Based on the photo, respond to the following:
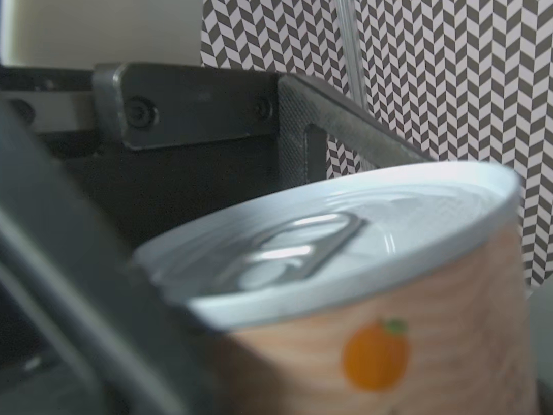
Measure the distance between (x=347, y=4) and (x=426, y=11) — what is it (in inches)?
8.76

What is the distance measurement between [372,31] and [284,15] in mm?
200

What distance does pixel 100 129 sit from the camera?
0.10 meters

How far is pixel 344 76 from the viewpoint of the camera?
2.835 ft

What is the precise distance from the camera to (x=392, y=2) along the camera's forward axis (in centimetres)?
68.6

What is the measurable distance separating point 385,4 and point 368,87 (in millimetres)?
182

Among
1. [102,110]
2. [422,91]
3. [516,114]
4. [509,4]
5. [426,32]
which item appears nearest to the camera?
[102,110]

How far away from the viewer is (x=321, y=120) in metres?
0.11

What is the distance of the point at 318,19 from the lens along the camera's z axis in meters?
0.79

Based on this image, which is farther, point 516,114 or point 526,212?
point 526,212

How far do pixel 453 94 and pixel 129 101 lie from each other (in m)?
0.69

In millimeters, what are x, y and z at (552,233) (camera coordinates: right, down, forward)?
(515, 44, 552)

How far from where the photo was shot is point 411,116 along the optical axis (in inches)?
29.69

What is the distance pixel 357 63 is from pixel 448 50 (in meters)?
0.27

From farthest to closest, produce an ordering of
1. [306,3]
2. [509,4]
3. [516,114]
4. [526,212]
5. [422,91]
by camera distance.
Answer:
[306,3] > [422,91] > [526,212] > [516,114] > [509,4]

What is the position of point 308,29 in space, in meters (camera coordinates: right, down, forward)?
(0.083, -0.384, 0.791)

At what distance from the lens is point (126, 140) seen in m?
0.10

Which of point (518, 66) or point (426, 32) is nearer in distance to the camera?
point (518, 66)

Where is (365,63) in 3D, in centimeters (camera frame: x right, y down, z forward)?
(22.7, -33.2, 81.8)

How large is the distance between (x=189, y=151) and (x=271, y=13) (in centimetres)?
74.0

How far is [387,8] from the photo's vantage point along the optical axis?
0.70m

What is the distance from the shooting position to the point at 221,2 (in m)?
0.71
